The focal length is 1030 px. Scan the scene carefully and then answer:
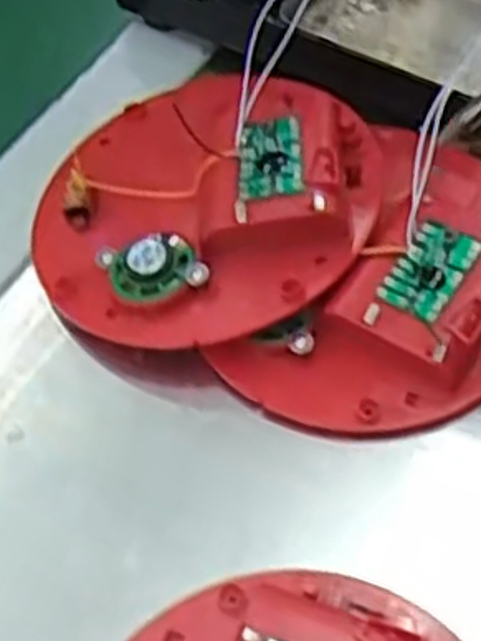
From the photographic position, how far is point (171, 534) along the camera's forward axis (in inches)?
12.10

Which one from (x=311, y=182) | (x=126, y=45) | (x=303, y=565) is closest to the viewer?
(x=303, y=565)

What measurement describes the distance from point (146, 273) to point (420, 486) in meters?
0.110

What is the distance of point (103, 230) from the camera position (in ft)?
1.205

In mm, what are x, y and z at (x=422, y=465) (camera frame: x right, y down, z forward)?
(56, 45, 314)

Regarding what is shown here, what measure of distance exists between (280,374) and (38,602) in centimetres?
9.9

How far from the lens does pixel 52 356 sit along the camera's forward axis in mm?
349

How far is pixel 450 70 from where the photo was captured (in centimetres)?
39.9

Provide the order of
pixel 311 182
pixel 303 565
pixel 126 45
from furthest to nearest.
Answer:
pixel 126 45
pixel 311 182
pixel 303 565

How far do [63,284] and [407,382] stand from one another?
0.118 metres

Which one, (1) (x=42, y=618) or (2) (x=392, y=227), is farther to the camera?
(2) (x=392, y=227)

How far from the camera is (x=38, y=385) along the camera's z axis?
1.125 feet

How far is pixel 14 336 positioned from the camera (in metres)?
0.356

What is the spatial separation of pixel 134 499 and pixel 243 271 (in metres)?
0.080

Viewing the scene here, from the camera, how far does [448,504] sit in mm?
305

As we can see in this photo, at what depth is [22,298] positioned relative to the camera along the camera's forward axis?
366 mm

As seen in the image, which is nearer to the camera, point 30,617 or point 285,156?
point 30,617

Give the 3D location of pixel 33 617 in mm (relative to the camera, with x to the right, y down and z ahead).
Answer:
(-59, 85, 301)

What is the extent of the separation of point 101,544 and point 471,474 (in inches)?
4.46

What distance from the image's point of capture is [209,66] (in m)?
0.427

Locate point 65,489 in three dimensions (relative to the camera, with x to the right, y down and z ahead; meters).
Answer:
(-0.053, 0.052, 0.320)

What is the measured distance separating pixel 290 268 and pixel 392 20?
0.134 m

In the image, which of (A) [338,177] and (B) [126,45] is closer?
(A) [338,177]
